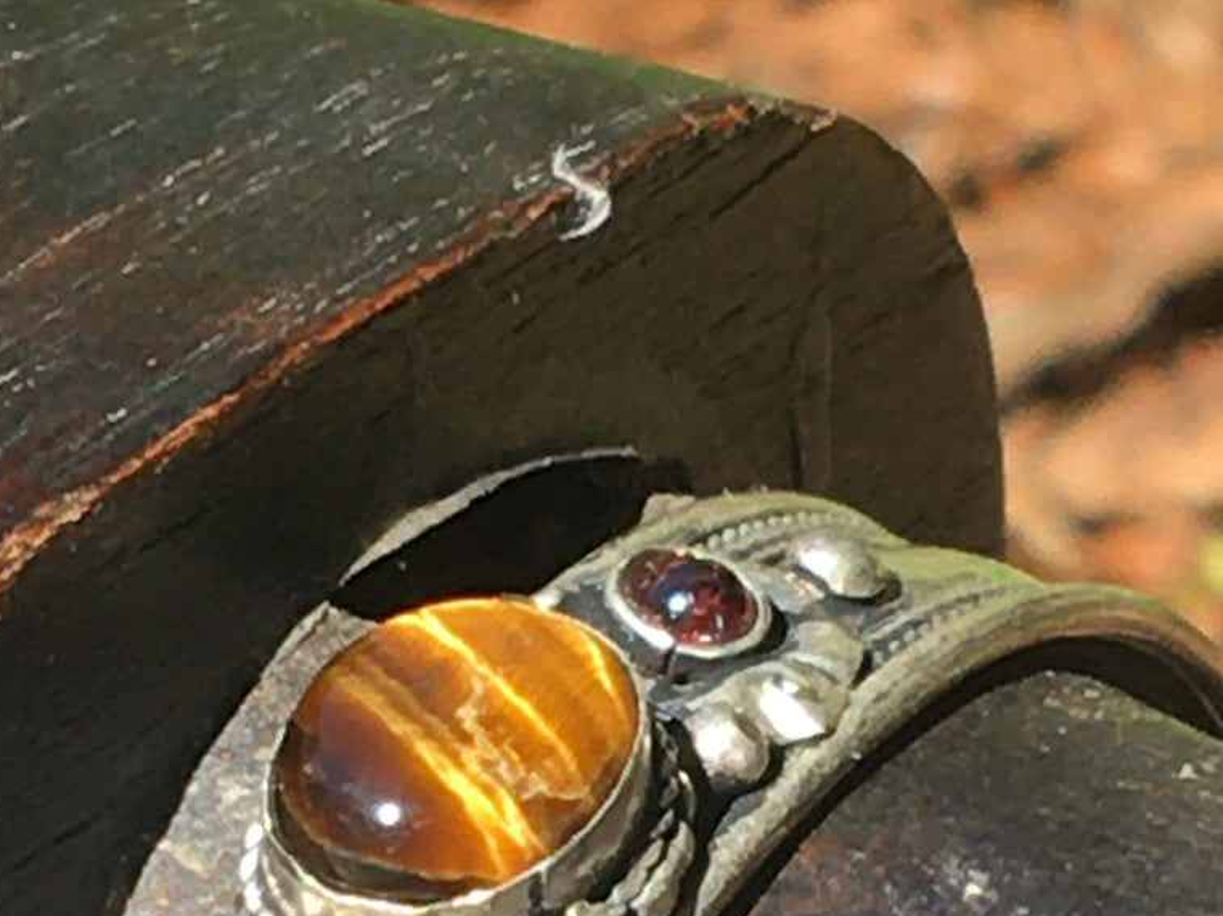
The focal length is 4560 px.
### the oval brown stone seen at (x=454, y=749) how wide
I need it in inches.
0.4 in

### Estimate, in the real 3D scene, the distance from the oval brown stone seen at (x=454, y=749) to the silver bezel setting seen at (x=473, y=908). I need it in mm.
5 mm

